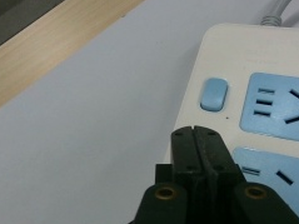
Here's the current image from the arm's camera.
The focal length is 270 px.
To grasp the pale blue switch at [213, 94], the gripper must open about 1.1 centimeters.
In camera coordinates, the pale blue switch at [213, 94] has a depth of 14.1 centimeters.
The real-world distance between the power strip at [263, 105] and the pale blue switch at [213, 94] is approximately 2.5 centimeters.
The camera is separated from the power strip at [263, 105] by 13.4 centimeters.
